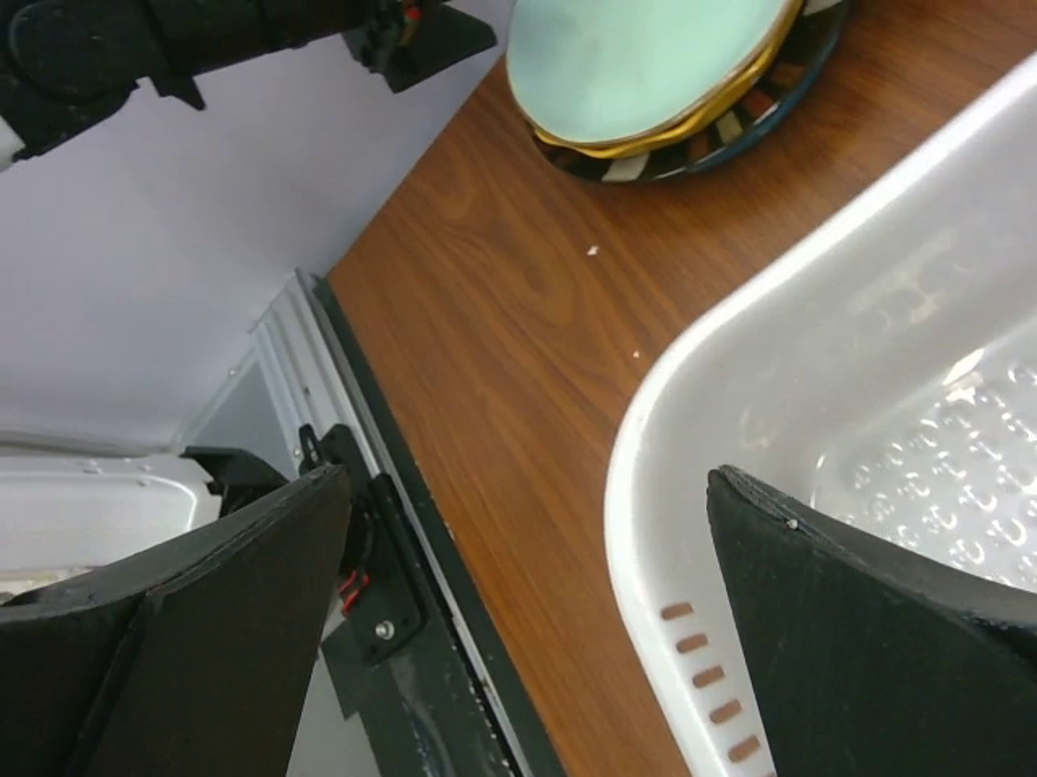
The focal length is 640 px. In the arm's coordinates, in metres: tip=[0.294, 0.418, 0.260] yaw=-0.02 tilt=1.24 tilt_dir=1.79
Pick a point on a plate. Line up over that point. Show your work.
Plate: pixel (603, 72)
Where the gripper would land: (793, 538)
Offset right in the picture ≈ -0.061 m
Offset up in the picture ≈ 0.279 m
Picture right, in the arm's axes = (cos(yaw), sin(yaw)) = (cos(-0.02), sin(-0.02)) = (1.000, -0.020)
Picture up, in the arm's axes = (-sin(yaw), cos(yaw)) = (0.020, 1.000)
Move = offset right × picture right + offset up × picture up = -0.061 × (1.000, -0.020) + 0.279 × (0.020, 1.000) = (-0.055, 0.280) m
New position = tip + move = (0.294, 0.418) + (-0.055, 0.280) = (0.239, 0.698) m
Distance to move = √((-0.055)² + 0.280²) = 0.285 m
Lined up before moving (within 0.02 m)? 0.285 ≥ 0.02, so no
